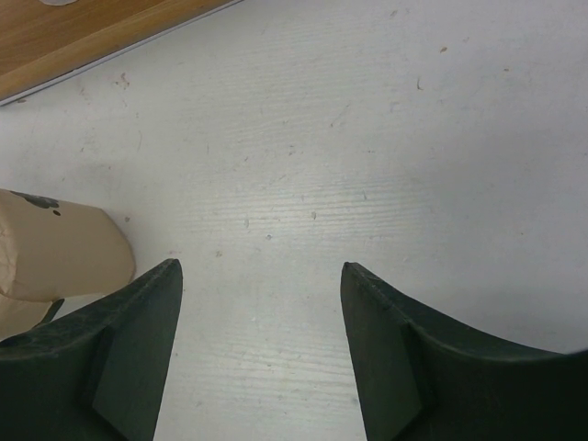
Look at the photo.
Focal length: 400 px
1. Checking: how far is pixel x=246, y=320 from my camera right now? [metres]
Approximately 0.304 m.
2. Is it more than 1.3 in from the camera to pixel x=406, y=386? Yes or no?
yes
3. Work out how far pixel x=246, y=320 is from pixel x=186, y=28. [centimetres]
Straight line: 25.3 cm.
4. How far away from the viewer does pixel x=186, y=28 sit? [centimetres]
It's 34.2 cm away.
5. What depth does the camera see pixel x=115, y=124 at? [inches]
The depth is 13.9 in.
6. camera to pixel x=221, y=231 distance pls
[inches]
I'd estimate 12.4 in.
